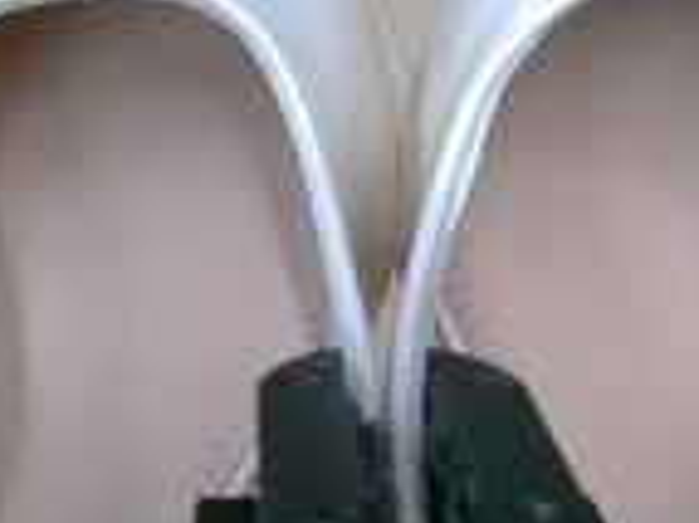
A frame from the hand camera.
**which is deeper the point at column 540, row 481 or the point at column 109, row 207**
the point at column 109, row 207

**What's the distance between the point at column 598, row 378 and the point at column 188, row 320? A rough figure will do. Say it as you would aloud.**
six centimetres

**Which object lies further away from the lens, the point at column 188, row 320 or the point at column 471, row 413?**
the point at column 188, row 320

**Give me the range from the camera to the point at column 481, row 373. A rough figure will do. Say it as you would aloud.**
ten centimetres

